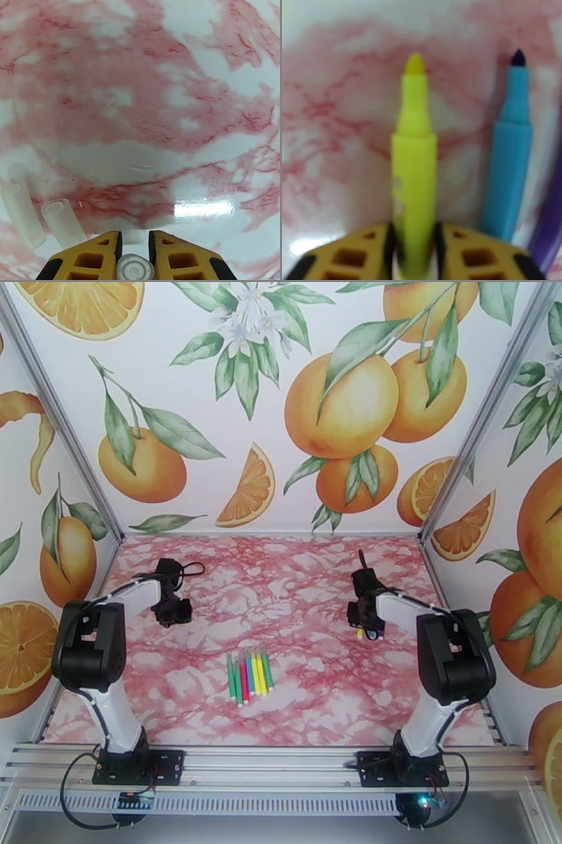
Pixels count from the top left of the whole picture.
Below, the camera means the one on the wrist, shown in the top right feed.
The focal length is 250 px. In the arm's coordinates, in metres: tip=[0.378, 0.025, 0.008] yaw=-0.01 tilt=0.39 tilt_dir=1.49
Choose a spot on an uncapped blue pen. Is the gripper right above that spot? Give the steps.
Uncapped blue pen: at (509, 162)
Going straight down, the gripper lands at: (422, 236)
Gap right in the picture ≈ 0.030 m
Gap up in the picture ≈ 0.033 m
Picture right, in the arm's axes = (cos(yaw), sin(yaw)) = (cos(-0.01), sin(-0.01)) = (1.000, -0.010)
Picture up, in the arm's axes = (-sin(yaw), cos(yaw)) = (0.010, 1.000)
Move = gap right × picture right + gap up × picture up = 0.030 × (1.000, -0.010) + 0.033 × (0.010, 1.000) = (0.030, 0.033) m
Target = tip + move = (0.378, 0.025) + (0.030, 0.033) = (0.408, 0.058) m
Length of the move = √(0.030² + 0.033²) = 0.045 m
Lined up (within 0.02 m)? 0.045 ≥ 0.02, so no
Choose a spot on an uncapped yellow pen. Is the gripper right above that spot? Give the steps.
Uncapped yellow pen: at (413, 144)
Going straight down, the gripper lands at: (422, 236)
Gap right in the picture ≈ -0.003 m
Gap up in the picture ≈ 0.042 m
Picture right, in the arm's axes = (cos(yaw), sin(yaw)) = (cos(-0.01), sin(-0.01)) = (1.000, -0.010)
Picture up, in the arm's axes = (-sin(yaw), cos(yaw)) = (0.010, 1.000)
Move = gap right × picture right + gap up × picture up = -0.003 × (1.000, -0.010) + 0.042 × (0.010, 1.000) = (-0.003, 0.042) m
Target = tip + move = (0.378, 0.025) + (-0.003, 0.042) = (0.375, 0.067) m
Length of the move = √((-0.003)² + 0.042²) = 0.042 m
Lined up (within 0.02 m)? 0.042 ≥ 0.02, so no
